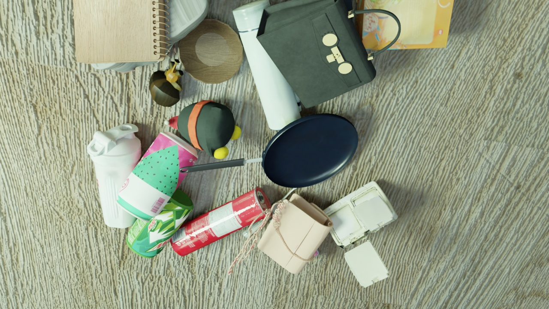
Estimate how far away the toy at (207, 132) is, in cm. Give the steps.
Opposite edges: (174, 116), (224, 157)
Real size across the line of sight ≈ 12.5 cm
Apparent size = √((224 − 174)² + (157 − 116)²) = 65 px
Focal length ≈ 390 px
Distance from the camera = focal length × real size / apparent size = 390 × 12.5 / 65 = 75.0 cm
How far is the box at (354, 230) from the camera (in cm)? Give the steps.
Opposite edges: (342, 197), (387, 277)
Real size across the line of sight ≈ 18.4 cm
Apparent size = √((387 − 342)² + (277 − 197)²) = 92 px
Distance from the camera = focal length × real size / apparent size = 390 × 18.4 / 92 = 78.0 cm
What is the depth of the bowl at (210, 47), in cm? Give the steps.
Opposite edges: (179, 51), (243, 51)
Real size across the line of sight ≈ 11.7 cm
Apparent size = 243 − 179 = 64 px
Distance from the camera = focal length × real size / apparent size = 390 × 11.7 / 64 = 71.3 cm
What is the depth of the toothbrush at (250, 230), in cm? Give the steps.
Opposite edges: (292, 188), (244, 237)
Real size across the line of sight ≈ 15.5 cm
Apparent size = √((292 − 244)² + (237 − 188)²) = 69 px
Distance from the camera = focal length × real size / apparent size = 390 × 15.5 / 69 = 87.6 cm
